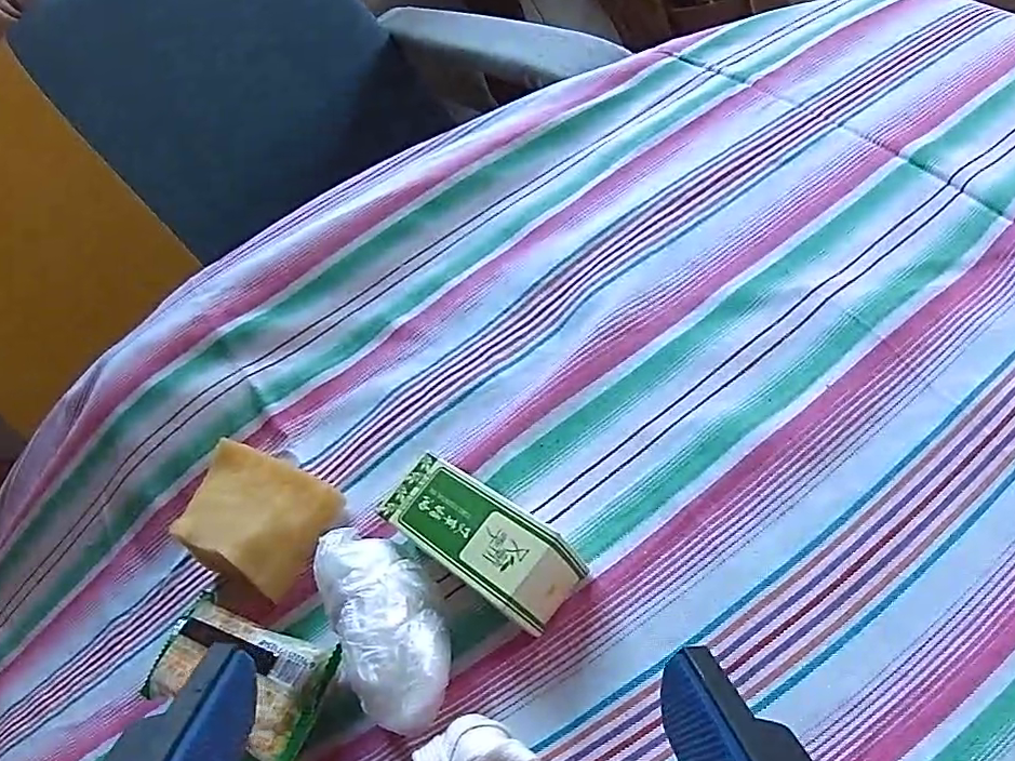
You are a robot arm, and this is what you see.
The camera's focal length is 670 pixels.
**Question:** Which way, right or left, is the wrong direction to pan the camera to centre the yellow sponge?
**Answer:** Right

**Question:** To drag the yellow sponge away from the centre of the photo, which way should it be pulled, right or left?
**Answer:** Left

